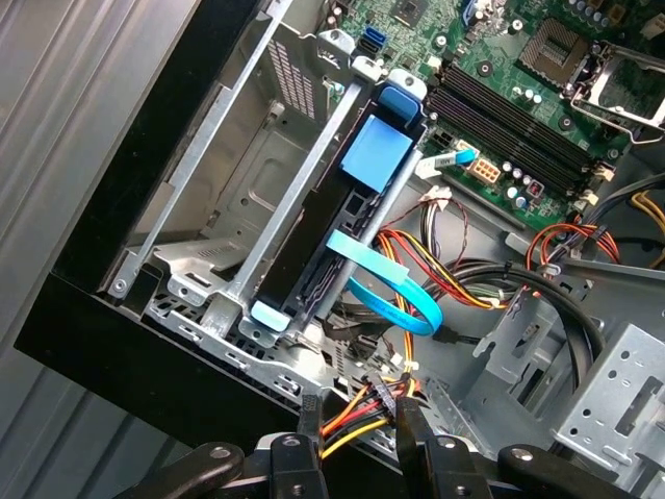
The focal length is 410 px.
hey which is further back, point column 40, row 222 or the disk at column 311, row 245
point column 40, row 222
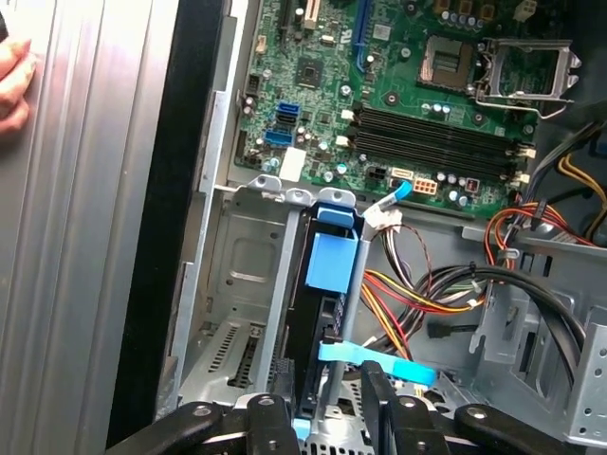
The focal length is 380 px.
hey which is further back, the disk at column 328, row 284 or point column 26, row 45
point column 26, row 45
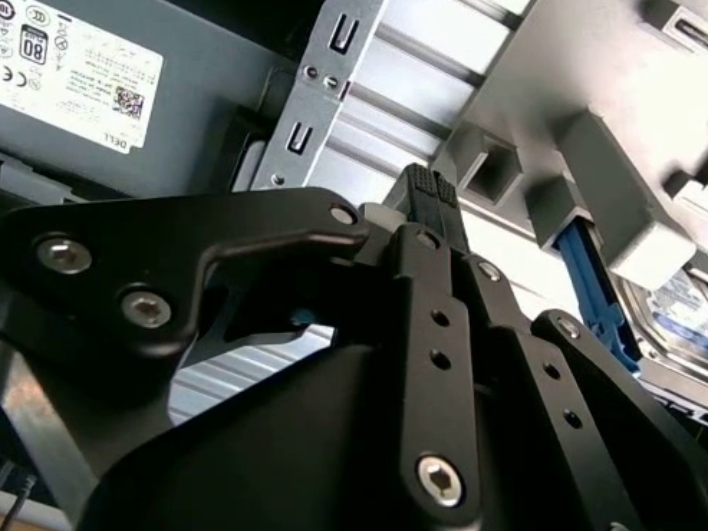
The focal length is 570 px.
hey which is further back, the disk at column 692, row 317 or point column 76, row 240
disk at column 692, row 317
